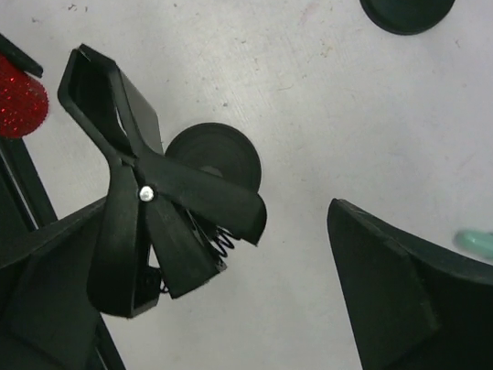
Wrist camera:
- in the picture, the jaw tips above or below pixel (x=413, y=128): below
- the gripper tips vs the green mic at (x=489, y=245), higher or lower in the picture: higher
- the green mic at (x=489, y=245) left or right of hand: right
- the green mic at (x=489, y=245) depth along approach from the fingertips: 96 mm
